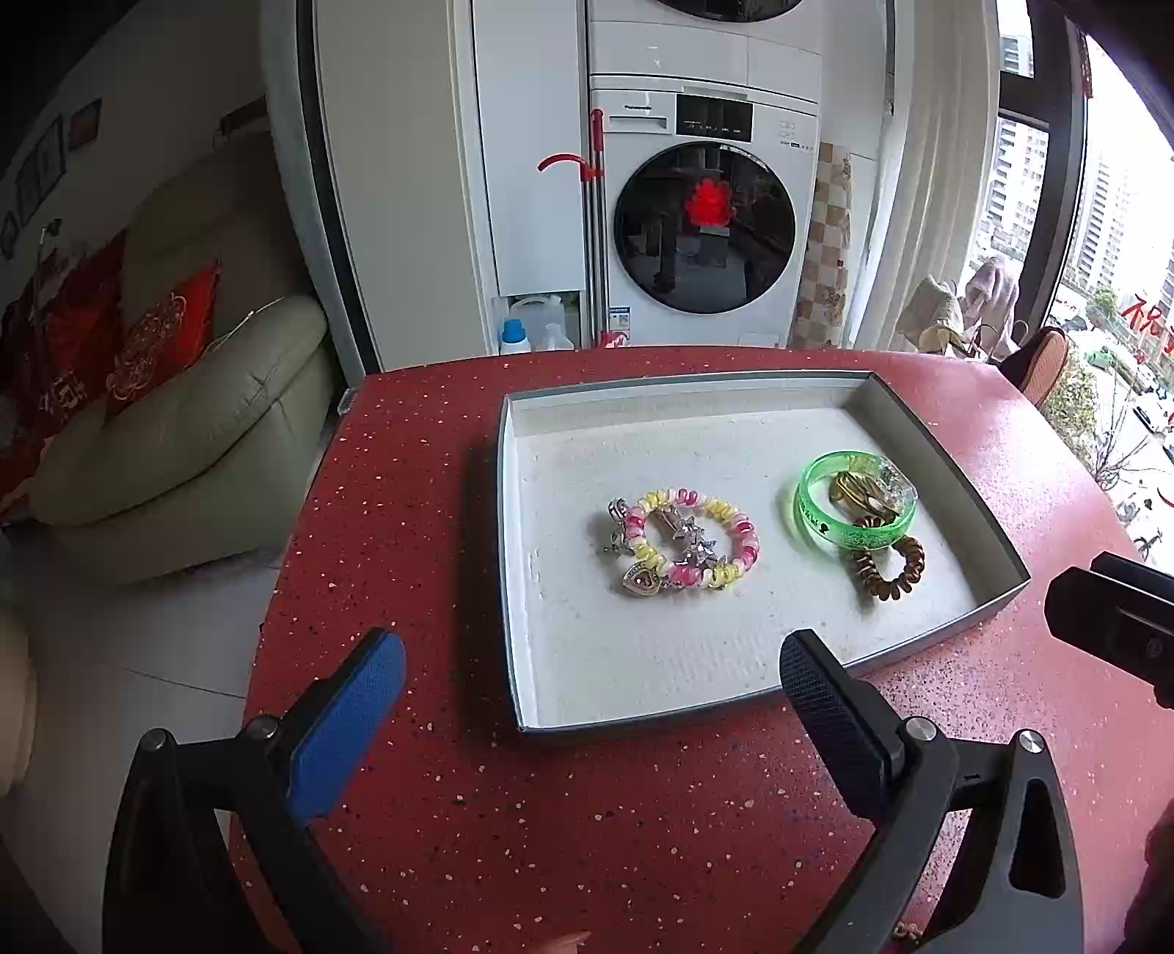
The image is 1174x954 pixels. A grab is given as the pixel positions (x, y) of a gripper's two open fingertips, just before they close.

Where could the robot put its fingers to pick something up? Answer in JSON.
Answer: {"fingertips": [[601, 520], [759, 526]]}

